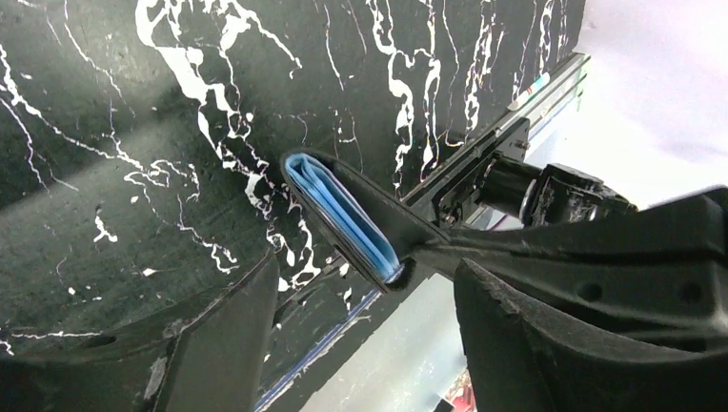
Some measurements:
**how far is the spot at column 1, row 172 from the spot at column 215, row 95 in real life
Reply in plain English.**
As the crow flies, the spot at column 215, row 95 to the spot at column 1, row 172 is 9.2 centimetres.

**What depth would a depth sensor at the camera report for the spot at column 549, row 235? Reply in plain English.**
The spot at column 549, row 235 is at a depth of 18.4 centimetres.

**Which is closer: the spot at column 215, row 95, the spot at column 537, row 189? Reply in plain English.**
The spot at column 215, row 95 and the spot at column 537, row 189 differ in depth, and the closer of them is the spot at column 215, row 95.

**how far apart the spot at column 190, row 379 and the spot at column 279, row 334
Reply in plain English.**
The spot at column 190, row 379 and the spot at column 279, row 334 sit about 26.0 centimetres from each other.

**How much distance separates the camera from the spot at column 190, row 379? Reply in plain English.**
The camera sees the spot at column 190, row 379 at a depth of 7.5 centimetres.

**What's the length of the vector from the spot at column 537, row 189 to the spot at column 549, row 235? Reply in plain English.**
The spot at column 537, row 189 and the spot at column 549, row 235 are 26.7 centimetres apart.

